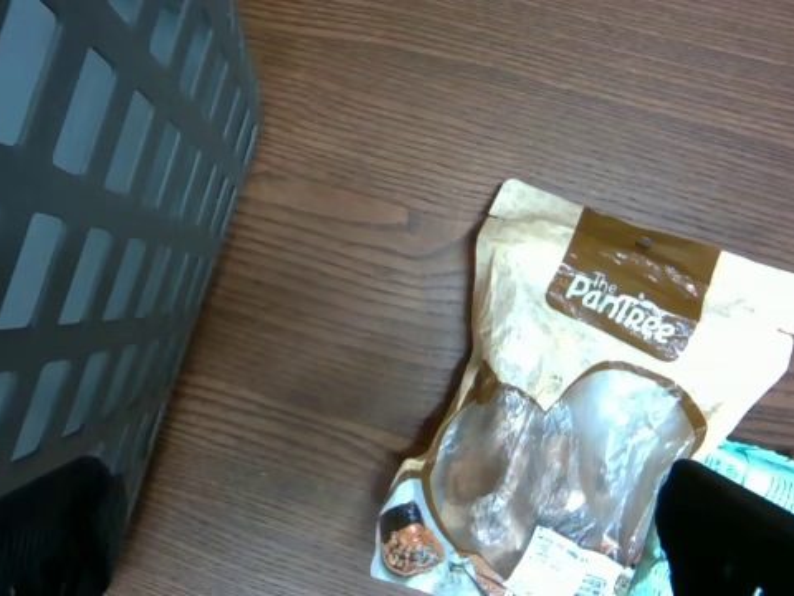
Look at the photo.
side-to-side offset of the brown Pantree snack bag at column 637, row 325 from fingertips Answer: 130 millimeters right
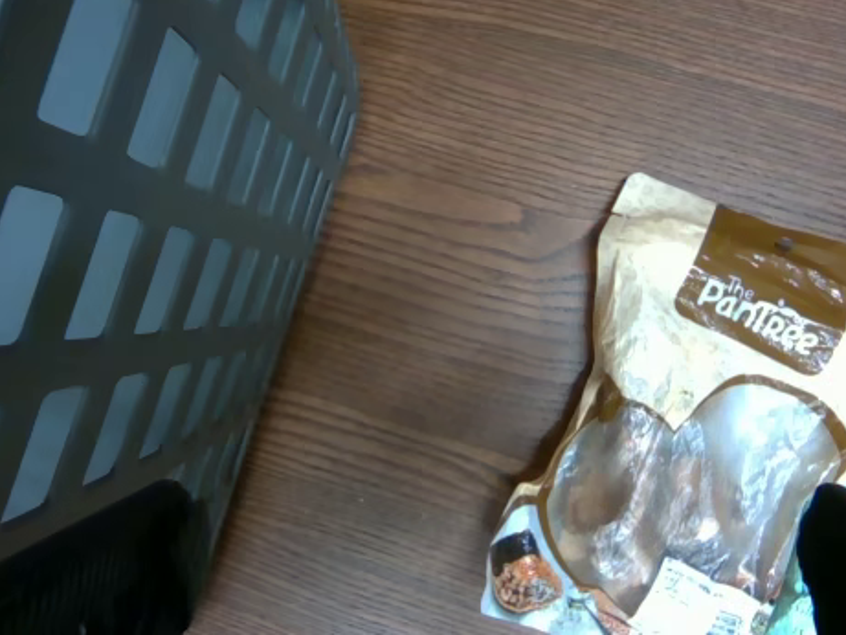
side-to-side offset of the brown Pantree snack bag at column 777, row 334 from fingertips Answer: 130 millimeters right
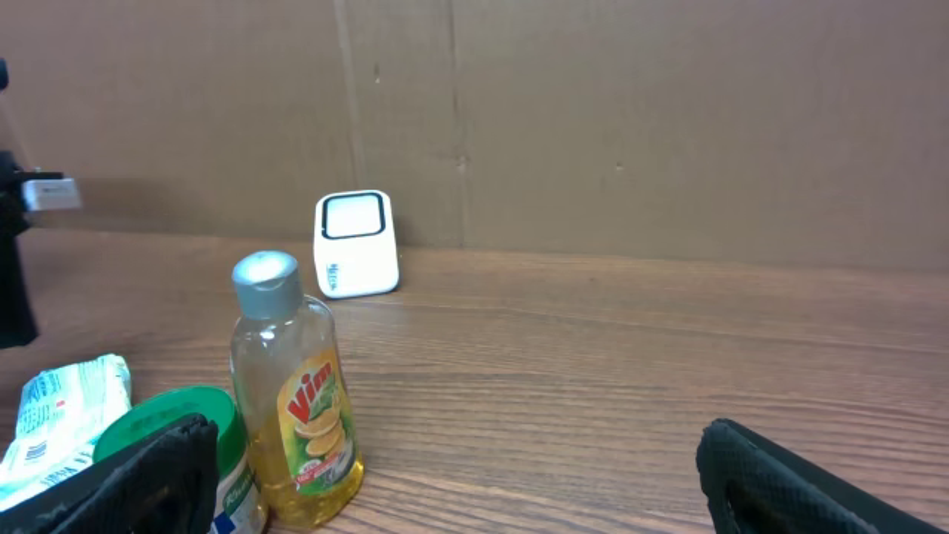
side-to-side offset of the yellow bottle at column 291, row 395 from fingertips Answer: 93 millimeters left
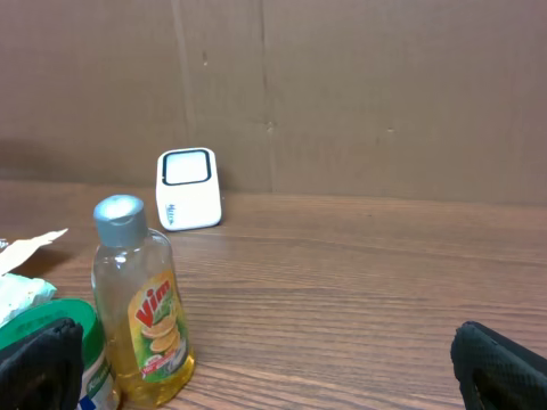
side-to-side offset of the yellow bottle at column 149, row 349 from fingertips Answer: 92 millimeters left
